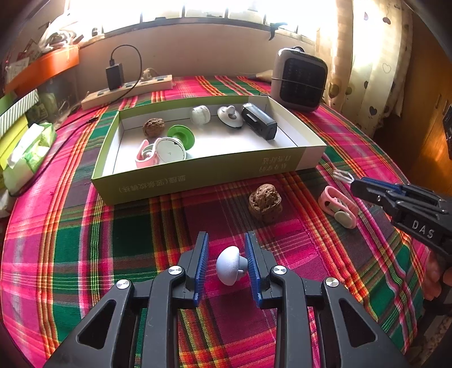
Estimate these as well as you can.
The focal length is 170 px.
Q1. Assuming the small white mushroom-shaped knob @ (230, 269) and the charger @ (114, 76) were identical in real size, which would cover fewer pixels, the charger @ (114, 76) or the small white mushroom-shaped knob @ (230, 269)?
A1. The charger.

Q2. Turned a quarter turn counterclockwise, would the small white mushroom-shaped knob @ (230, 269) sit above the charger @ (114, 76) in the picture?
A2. Yes.

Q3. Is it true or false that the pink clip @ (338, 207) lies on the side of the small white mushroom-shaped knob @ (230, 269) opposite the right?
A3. False.

